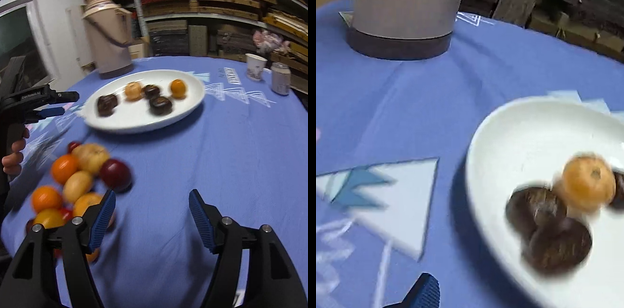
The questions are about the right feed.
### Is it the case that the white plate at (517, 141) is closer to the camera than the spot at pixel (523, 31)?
yep

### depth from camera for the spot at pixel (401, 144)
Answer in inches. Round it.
about 10in

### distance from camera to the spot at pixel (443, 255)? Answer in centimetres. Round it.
about 18cm

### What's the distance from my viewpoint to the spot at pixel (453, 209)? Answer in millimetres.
about 213mm

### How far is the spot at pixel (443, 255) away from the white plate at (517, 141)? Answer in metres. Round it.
about 0.13m

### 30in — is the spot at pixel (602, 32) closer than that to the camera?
nope

